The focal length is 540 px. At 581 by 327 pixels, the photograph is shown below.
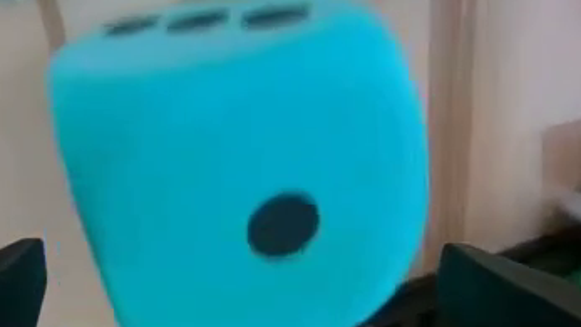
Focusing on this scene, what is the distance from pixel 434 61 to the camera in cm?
21.9

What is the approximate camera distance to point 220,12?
142 mm

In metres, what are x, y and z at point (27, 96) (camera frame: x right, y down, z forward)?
(-0.083, -0.021, 0.161)

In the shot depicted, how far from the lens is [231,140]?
0.350 ft

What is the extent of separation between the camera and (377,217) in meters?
0.128

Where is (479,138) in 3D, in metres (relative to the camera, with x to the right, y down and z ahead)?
(0.077, -0.010, 0.243)

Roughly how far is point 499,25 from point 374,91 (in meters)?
0.129

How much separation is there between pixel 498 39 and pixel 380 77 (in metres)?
0.128

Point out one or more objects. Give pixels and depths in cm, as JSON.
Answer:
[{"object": "cyan die", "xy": [235, 176], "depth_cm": 10.9}]

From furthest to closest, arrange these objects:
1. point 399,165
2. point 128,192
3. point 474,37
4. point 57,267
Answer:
1. point 474,37
2. point 57,267
3. point 399,165
4. point 128,192

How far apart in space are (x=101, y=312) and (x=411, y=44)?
0.509 ft

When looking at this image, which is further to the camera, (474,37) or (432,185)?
(432,185)

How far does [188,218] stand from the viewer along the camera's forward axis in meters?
0.109

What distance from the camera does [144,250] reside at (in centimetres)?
10.8

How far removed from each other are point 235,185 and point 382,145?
3.4cm

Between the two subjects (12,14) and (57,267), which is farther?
(57,267)

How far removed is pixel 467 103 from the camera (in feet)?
0.765

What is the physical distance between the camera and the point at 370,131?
4.71 inches
